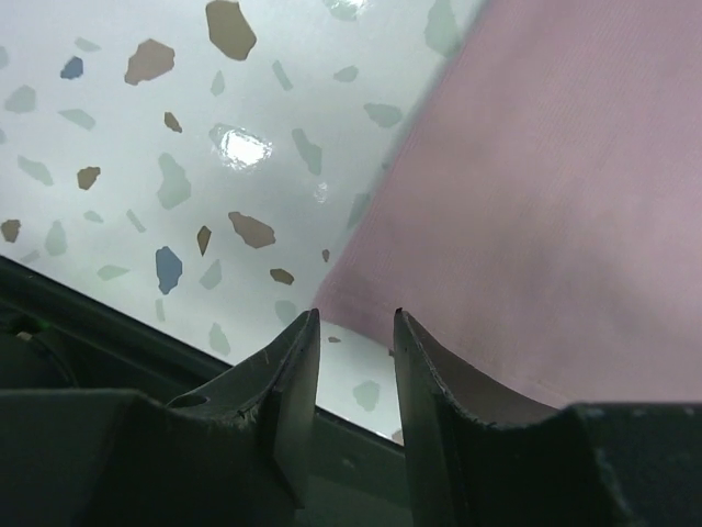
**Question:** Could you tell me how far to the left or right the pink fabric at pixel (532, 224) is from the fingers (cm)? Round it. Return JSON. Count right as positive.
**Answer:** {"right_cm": 7}

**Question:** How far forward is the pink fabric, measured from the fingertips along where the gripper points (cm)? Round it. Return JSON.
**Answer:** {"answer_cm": 4}

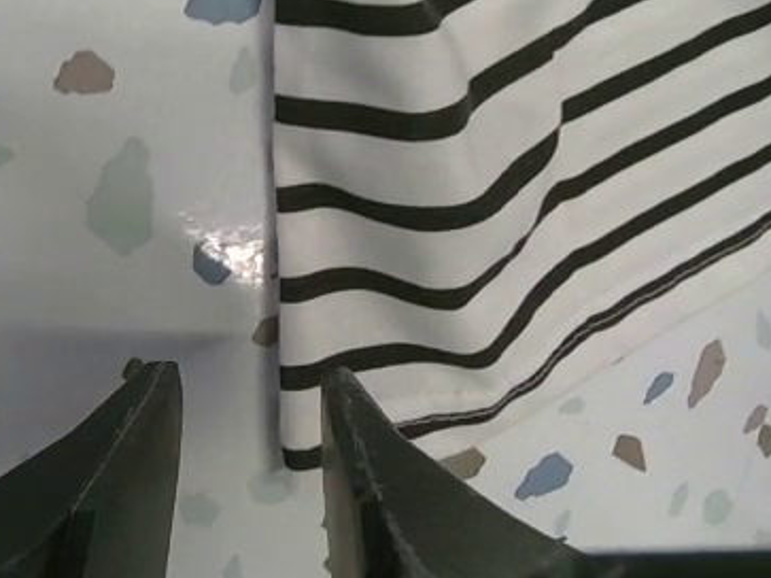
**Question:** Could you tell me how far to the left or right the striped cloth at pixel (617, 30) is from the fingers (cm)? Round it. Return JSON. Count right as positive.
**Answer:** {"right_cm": 8}

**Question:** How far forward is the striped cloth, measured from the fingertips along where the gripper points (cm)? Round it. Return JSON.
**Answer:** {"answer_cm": 8}

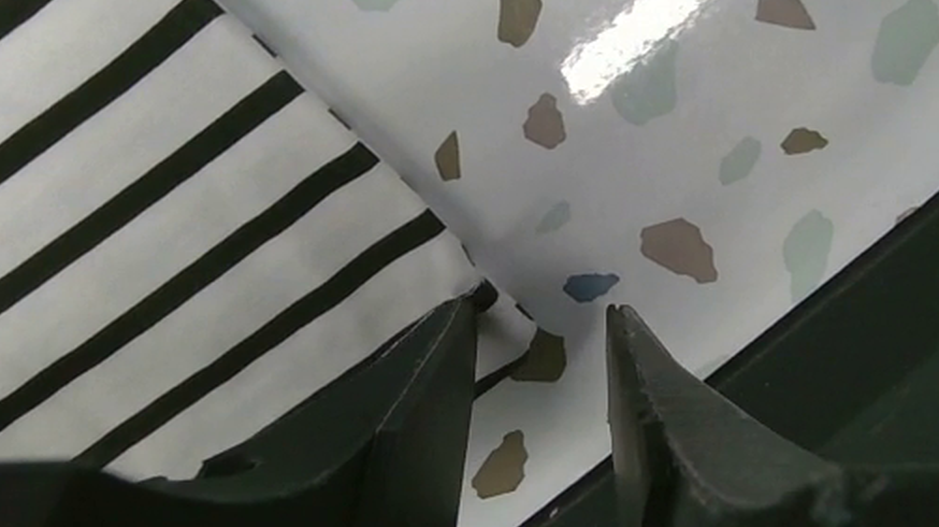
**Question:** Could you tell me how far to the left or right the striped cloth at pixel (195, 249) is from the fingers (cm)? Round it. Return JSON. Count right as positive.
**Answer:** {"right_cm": -7}

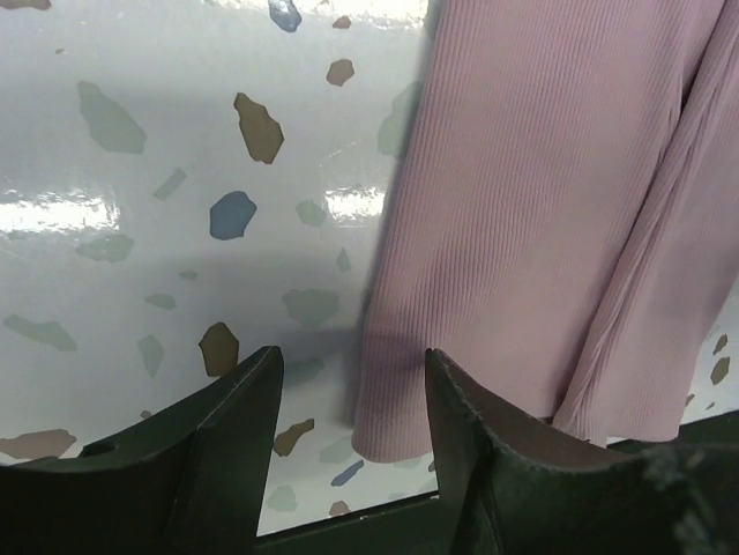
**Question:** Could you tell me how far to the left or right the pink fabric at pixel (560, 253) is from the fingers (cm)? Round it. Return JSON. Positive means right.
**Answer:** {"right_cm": 8}

